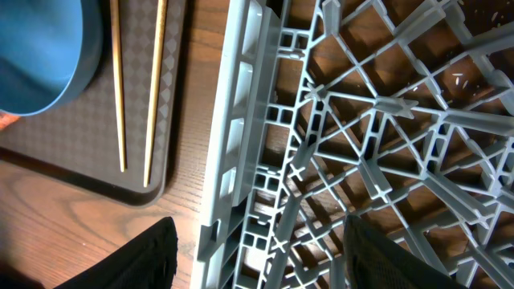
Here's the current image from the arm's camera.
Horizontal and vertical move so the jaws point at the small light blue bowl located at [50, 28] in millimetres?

left: 251 and up: 68

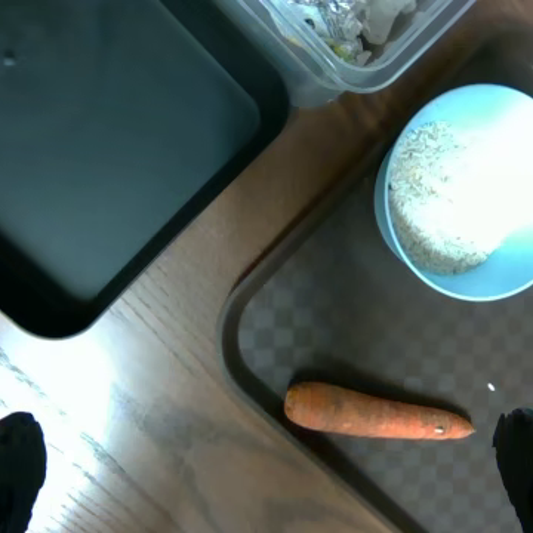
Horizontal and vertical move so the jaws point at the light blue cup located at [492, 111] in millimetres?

right: 133 and up: 30

